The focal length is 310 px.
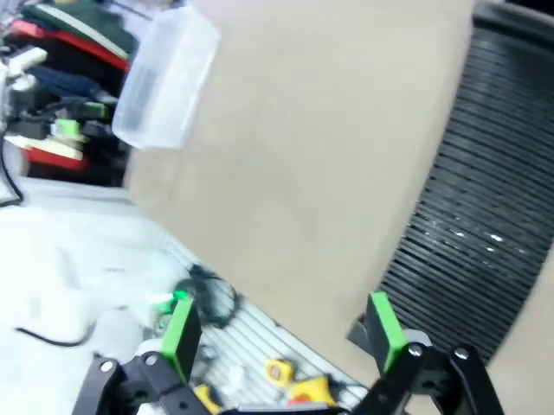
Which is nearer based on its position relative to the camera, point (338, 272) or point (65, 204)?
point (338, 272)

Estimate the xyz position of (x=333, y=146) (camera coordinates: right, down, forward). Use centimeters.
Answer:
(8.2, -10.3, 45.4)

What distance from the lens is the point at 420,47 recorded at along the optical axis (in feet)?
1.225

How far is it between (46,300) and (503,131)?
0.917m

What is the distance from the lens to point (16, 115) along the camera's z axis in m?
0.351

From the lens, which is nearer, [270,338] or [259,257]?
[259,257]

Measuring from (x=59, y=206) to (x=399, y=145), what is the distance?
182.6cm

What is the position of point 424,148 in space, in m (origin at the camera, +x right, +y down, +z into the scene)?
(0.191, -0.088, 0.371)

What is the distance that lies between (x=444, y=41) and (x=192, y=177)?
54.1cm

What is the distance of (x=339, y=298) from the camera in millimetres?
432

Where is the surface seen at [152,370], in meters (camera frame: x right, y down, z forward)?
(-0.045, 0.055, 0.095)

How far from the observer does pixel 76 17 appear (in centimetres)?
112.3

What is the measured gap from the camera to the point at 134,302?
2.547ft

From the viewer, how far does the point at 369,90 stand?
0.422m

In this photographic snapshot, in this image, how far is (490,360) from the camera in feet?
0.907

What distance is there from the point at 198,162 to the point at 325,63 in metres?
0.331

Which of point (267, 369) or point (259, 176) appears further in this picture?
point (267, 369)

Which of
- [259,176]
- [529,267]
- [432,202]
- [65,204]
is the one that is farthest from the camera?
[65,204]

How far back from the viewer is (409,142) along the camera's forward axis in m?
0.384

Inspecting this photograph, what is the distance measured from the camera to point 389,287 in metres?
0.367

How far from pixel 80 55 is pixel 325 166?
1605 mm

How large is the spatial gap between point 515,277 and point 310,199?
310 mm

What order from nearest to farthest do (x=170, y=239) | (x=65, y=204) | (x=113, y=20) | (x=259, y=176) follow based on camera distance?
(x=259, y=176)
(x=170, y=239)
(x=113, y=20)
(x=65, y=204)
